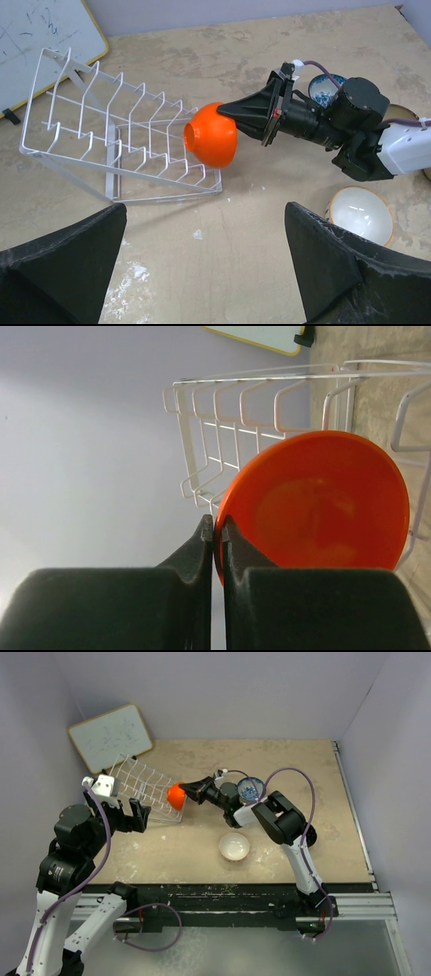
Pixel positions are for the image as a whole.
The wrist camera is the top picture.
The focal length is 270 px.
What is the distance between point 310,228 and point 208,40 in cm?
67.0

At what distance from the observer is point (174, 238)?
0.458 m

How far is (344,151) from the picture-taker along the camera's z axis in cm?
40.9

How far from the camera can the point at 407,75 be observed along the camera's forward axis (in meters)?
0.687

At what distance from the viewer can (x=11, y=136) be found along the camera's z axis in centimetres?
51.6

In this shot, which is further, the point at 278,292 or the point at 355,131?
the point at 278,292

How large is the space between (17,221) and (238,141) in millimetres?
418

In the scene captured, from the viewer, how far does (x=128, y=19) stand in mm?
644

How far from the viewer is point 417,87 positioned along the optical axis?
0.668 m

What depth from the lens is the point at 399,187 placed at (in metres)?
0.533

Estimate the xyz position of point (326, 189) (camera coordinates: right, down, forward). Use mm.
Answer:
(219, 54, 521)

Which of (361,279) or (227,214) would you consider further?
(227,214)

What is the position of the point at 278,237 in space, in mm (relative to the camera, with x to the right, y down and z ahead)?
(111, 133, 472)

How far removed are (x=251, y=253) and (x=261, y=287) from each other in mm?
54

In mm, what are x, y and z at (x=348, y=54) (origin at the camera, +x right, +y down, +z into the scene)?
(353, -285, 702)

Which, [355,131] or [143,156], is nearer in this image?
[355,131]

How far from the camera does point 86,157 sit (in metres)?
0.512

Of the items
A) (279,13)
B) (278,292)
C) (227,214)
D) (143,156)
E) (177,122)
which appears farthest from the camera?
(279,13)

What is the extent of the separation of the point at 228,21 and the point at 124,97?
36.1cm

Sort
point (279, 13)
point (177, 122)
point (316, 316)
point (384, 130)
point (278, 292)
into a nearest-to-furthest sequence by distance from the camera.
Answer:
point (316, 316), point (384, 130), point (278, 292), point (177, 122), point (279, 13)

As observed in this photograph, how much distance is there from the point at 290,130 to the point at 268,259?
8.66 inches

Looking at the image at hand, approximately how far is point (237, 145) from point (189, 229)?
195 millimetres

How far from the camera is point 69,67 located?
37.9cm
